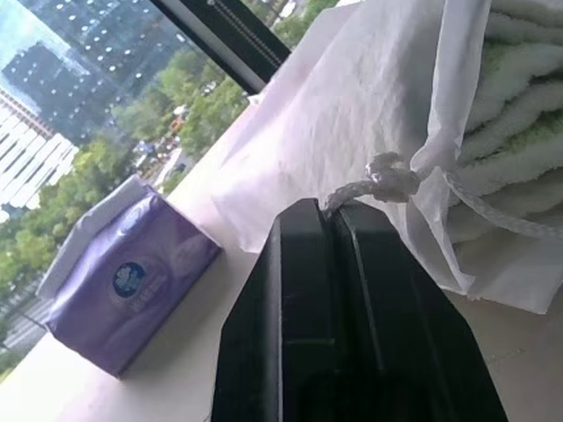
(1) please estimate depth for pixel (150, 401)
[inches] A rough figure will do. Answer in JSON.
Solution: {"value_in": 12}
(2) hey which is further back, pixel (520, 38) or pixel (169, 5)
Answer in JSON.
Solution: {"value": "pixel (169, 5)"}
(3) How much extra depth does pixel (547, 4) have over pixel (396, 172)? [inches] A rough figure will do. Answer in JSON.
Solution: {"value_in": 3}
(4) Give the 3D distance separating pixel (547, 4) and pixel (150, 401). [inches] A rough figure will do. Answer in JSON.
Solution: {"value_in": 11}
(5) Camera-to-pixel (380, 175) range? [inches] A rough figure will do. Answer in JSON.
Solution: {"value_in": 4}
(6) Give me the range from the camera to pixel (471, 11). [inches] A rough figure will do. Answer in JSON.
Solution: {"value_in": 4}
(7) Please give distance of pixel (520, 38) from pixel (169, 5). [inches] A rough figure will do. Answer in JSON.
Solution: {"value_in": 32}
